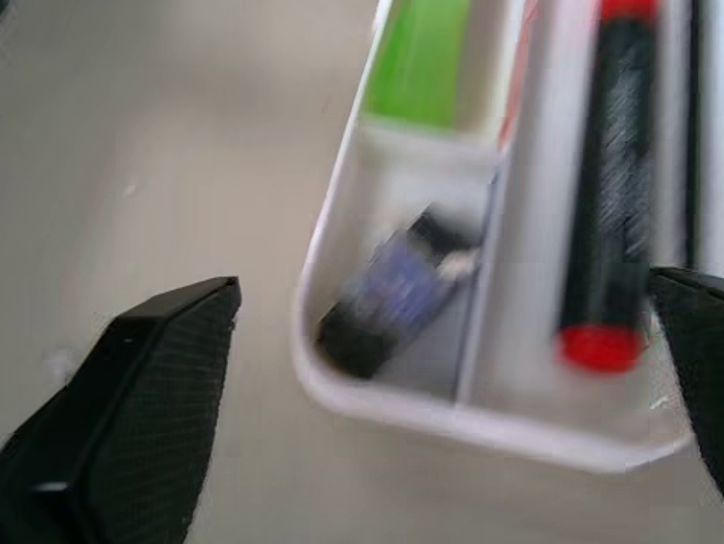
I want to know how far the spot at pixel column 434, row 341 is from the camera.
0.138 m
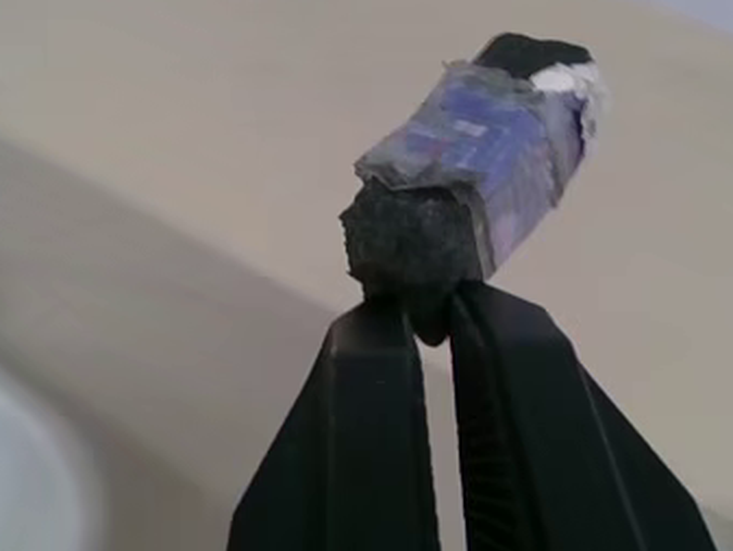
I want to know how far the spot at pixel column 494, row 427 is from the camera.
0.073 m
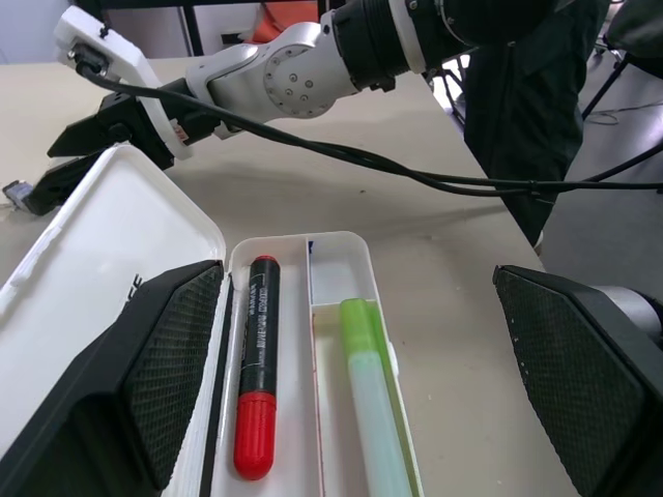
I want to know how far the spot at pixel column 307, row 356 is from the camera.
0.209 m
